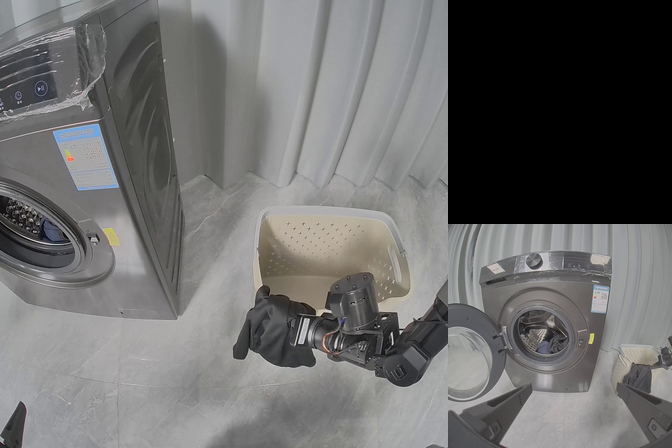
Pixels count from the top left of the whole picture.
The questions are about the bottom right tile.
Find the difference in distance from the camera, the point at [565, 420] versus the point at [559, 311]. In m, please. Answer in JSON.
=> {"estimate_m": 0.063}
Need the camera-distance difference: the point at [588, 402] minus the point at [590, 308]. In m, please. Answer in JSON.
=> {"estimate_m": 0.191}
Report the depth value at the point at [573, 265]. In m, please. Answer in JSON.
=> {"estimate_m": 0.279}
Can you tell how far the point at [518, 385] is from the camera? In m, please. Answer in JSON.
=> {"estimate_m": 0.632}
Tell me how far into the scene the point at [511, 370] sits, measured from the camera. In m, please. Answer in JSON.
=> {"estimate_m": 0.555}
